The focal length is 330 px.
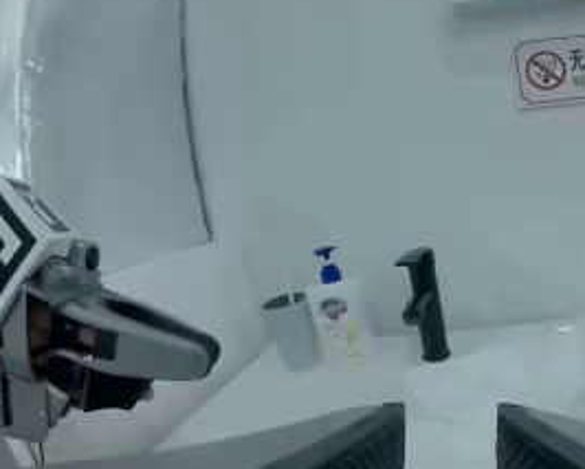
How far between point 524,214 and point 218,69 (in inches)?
27.10

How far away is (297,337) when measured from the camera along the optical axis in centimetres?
55.8

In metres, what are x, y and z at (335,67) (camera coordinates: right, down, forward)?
(0.059, -0.303, 0.584)

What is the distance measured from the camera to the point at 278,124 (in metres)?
0.668

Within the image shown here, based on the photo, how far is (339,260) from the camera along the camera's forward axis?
638mm

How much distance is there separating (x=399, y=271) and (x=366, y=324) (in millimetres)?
119

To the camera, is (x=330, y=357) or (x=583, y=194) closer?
(x=583, y=194)

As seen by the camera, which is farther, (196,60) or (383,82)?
(196,60)

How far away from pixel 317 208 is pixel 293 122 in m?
0.170

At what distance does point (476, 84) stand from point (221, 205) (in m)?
0.574

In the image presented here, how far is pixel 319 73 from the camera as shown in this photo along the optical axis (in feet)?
1.976

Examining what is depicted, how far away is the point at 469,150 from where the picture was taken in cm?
47.2

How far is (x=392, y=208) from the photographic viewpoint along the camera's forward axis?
0.563m

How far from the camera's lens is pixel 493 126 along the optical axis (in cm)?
44.3

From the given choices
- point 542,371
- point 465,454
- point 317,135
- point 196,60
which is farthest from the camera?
point 196,60

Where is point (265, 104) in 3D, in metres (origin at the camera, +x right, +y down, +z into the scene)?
(-0.065, -0.254, 0.679)

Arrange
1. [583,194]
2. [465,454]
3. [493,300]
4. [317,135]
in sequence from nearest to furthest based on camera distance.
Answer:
1. [465,454]
2. [583,194]
3. [493,300]
4. [317,135]

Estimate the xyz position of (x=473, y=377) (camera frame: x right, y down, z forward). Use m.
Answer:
(0.225, 0.197, 0.375)

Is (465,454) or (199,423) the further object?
(199,423)

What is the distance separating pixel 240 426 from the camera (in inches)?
18.44

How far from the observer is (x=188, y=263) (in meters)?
0.662

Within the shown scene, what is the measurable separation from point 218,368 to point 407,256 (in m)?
0.434

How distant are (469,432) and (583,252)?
34.1 cm
